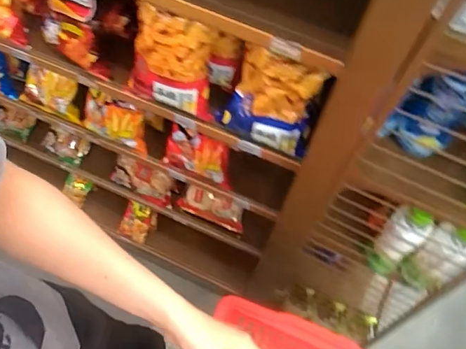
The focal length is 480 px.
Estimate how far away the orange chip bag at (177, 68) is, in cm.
77.4
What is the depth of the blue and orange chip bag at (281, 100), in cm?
74.2
